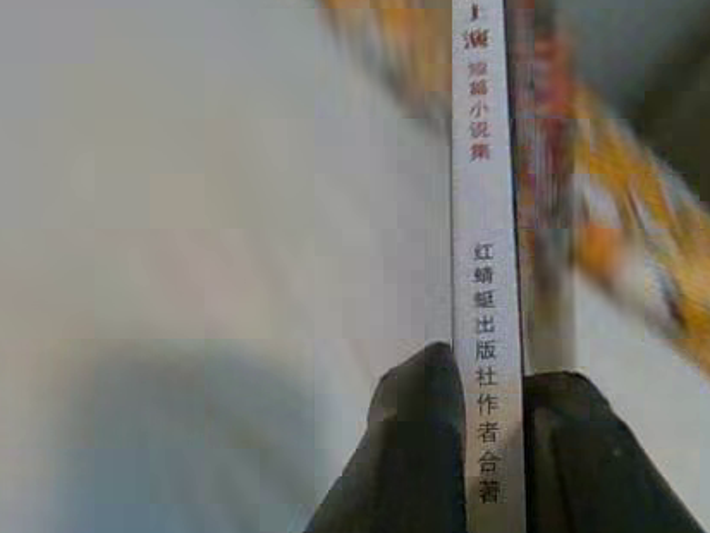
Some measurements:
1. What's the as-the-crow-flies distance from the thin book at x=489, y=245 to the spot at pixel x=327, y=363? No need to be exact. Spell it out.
Thirty-four centimetres
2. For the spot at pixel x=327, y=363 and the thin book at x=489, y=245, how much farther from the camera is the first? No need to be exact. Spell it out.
Thirty-three centimetres
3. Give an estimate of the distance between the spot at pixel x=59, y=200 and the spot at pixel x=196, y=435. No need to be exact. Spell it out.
Sixteen centimetres
